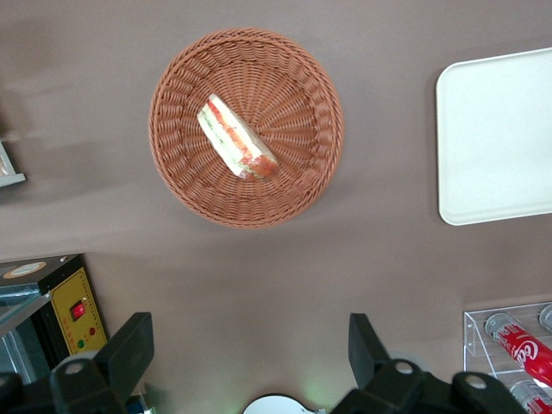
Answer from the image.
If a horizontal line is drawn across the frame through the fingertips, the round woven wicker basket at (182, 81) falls above it.
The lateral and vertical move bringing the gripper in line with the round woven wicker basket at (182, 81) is 13.0 cm left and 18.9 cm up.
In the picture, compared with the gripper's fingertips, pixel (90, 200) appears higher.
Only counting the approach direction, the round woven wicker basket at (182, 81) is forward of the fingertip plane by 37.6 cm.
